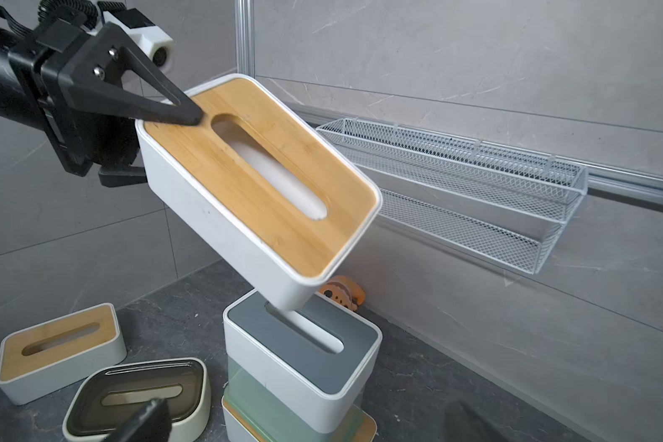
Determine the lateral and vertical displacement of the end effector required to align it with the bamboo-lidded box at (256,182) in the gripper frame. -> left 4 centimeters, up 4 centimeters
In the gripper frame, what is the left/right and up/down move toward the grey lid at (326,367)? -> right 2 centimeters, down 15 centimeters
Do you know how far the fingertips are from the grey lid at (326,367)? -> ~22 centimeters
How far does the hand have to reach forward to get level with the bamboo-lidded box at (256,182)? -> ~14 centimeters
